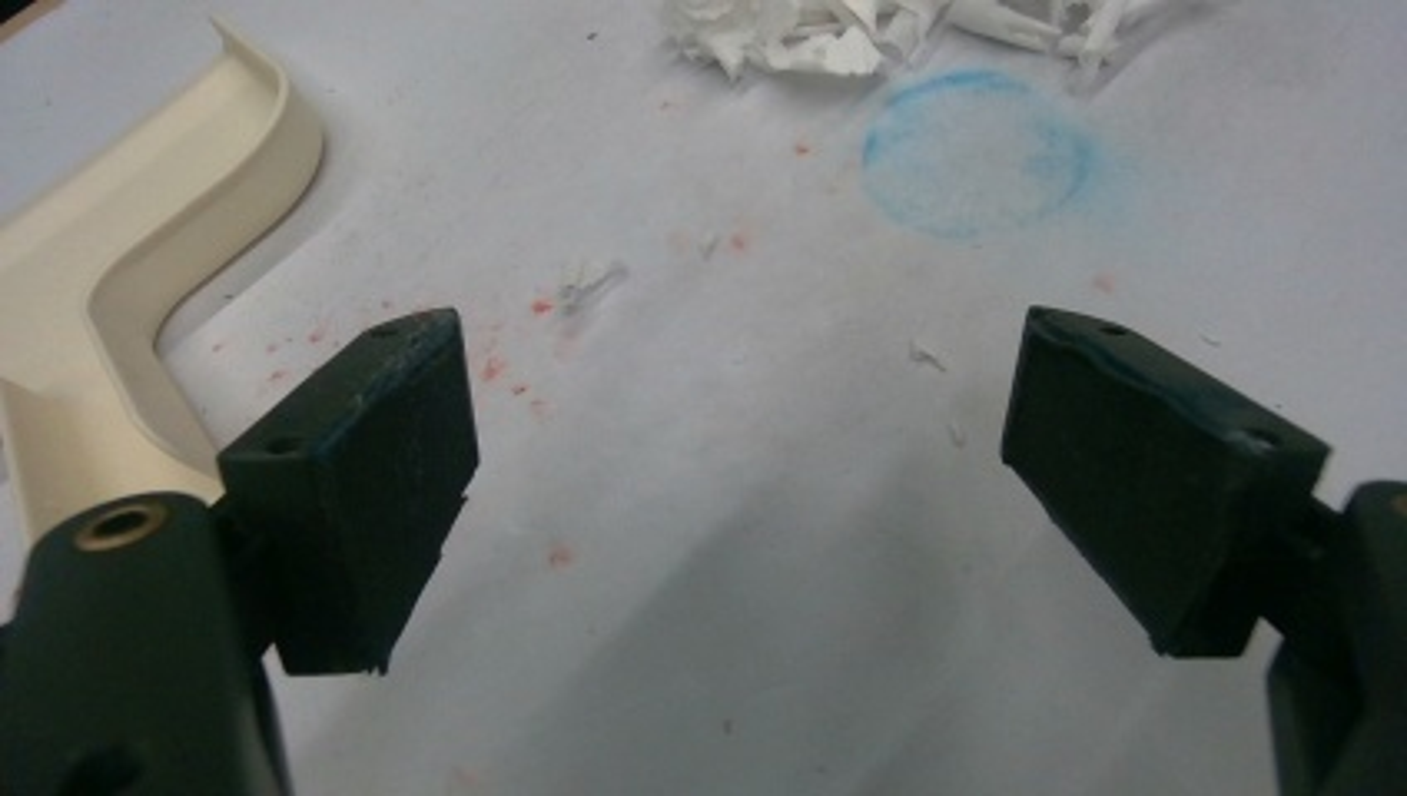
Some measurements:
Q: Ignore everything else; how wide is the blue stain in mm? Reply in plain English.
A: About 46 millimeters, judging by the image.
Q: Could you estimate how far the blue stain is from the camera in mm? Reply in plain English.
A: Close to 150 millimeters.
